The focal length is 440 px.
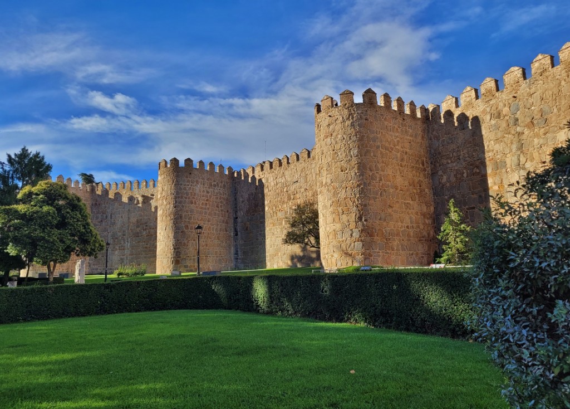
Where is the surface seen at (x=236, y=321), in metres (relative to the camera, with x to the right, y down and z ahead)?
(-1.14, 2.74, 10.21)

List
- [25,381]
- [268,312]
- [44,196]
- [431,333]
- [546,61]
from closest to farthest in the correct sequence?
[25,381] < [431,333] < [268,312] < [546,61] < [44,196]

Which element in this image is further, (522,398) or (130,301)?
(130,301)

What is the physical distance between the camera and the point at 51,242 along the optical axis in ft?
71.7

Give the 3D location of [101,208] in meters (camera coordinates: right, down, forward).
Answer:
(-15.15, 0.34, 35.94)

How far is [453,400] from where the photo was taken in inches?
167

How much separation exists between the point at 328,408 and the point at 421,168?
15980mm

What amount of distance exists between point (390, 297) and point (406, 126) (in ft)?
36.8

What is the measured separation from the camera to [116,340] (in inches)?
316

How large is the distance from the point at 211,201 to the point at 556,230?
2761cm

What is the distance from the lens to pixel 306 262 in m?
23.6

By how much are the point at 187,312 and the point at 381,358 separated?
8.61m

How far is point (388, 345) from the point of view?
22.4 ft

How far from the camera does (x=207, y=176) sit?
29797mm

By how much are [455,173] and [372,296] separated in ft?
34.1

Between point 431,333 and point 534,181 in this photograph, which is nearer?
point 534,181

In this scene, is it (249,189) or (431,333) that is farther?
(249,189)

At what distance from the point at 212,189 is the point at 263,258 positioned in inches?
234

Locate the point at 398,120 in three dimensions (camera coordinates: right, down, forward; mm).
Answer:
(4794, -3528, 18375)

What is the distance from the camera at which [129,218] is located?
3428 cm

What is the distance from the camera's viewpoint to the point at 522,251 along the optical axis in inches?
111

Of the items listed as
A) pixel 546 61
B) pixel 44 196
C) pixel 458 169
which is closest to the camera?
pixel 546 61

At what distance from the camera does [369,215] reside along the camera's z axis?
16.6m
